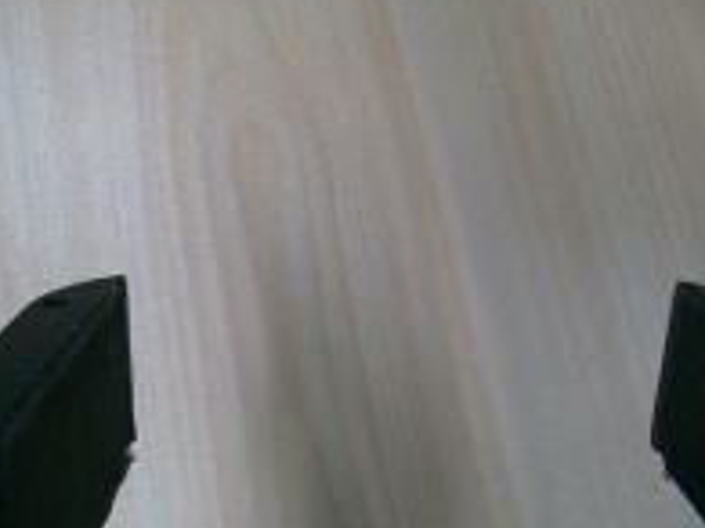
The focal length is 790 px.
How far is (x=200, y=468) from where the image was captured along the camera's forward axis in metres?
0.151

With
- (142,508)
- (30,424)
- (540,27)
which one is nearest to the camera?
(30,424)

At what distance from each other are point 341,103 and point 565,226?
5.3 centimetres

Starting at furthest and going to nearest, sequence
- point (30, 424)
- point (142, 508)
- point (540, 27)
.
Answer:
1. point (540, 27)
2. point (142, 508)
3. point (30, 424)

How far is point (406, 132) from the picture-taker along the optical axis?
165 mm

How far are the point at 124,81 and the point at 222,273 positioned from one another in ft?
0.152

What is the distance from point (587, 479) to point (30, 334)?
11.3cm

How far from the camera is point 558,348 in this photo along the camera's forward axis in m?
0.158

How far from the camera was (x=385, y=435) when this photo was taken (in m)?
0.154

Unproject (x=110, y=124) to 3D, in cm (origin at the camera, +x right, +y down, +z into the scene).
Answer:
(-5.1, -2.9, 16.3)

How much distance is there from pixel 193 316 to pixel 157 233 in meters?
0.019

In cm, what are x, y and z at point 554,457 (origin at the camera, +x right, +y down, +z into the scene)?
(3.9, 3.8, 15.4)

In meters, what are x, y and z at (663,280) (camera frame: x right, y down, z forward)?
(0.063, 0.003, 0.162)

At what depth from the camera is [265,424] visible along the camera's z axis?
0.503 ft

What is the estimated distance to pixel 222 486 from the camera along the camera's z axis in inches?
5.94

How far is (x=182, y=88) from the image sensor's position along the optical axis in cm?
16.5

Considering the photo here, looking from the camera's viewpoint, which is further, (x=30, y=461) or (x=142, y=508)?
(x=142, y=508)

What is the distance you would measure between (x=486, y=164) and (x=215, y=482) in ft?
0.276

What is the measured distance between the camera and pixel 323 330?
0.157 metres

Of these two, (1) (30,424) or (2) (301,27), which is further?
(2) (301,27)

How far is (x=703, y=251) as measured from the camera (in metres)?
0.163

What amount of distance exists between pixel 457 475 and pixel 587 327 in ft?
0.129
